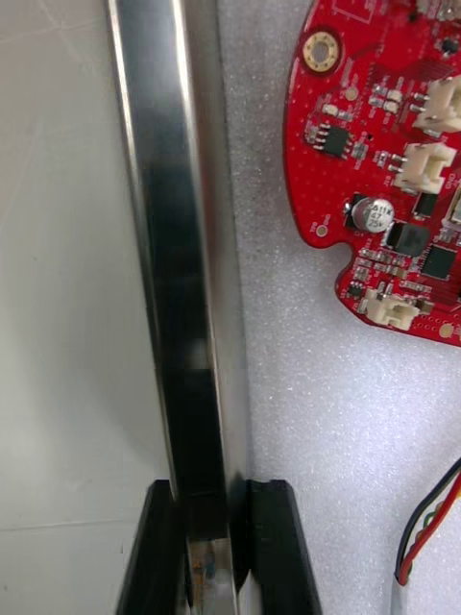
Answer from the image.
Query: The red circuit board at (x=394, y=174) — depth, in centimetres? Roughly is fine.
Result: 7 cm
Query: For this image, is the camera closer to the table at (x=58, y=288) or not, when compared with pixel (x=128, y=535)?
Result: yes
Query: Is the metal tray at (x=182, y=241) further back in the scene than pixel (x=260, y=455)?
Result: no
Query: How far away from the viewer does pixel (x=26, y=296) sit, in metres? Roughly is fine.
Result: 0.10 m
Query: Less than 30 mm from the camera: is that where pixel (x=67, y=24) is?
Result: no
